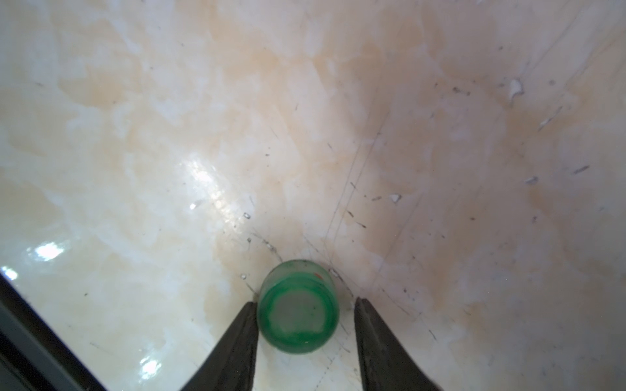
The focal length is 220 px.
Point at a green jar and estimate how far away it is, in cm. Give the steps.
Pixel: (298, 304)
Edge pixels: (257, 306), (338, 306)
Apparent size = 338 − 257 = 81 px
Physical size ≈ 3.2 cm
Depth = focal length × physical size ÷ apparent size = 220 × 3.2 ÷ 81 = 8.7 cm
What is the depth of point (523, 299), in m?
0.103
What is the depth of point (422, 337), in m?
0.103
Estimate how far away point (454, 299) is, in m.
0.101
